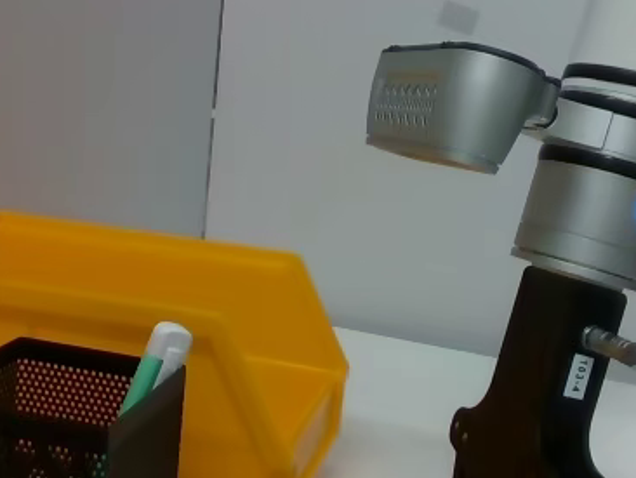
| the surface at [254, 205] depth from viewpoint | 91.4 cm |
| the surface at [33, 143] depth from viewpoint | 66.7 cm |
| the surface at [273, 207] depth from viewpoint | 91.0 cm |
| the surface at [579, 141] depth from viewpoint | 40.9 cm |
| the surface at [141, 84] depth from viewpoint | 78.3 cm |
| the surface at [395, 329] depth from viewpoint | 90.2 cm |
